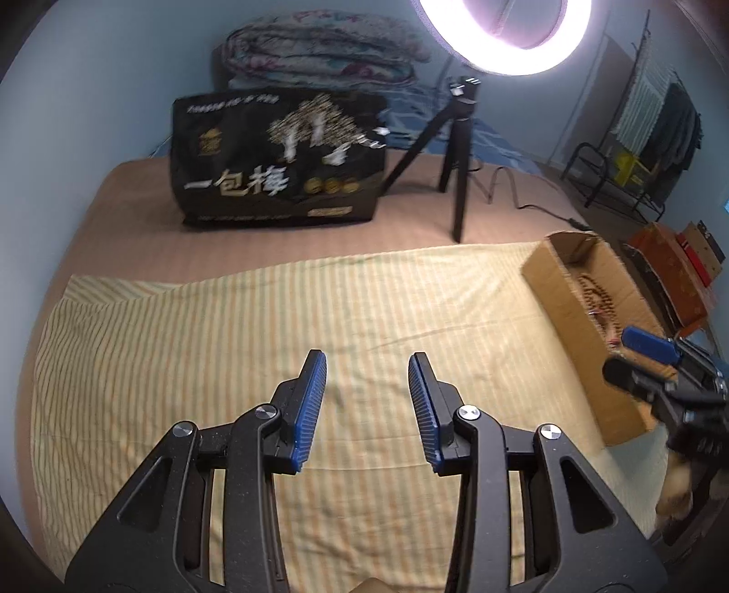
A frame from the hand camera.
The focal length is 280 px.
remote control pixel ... not in view
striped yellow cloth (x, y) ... <273, 319>
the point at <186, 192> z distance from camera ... 240 millimetres
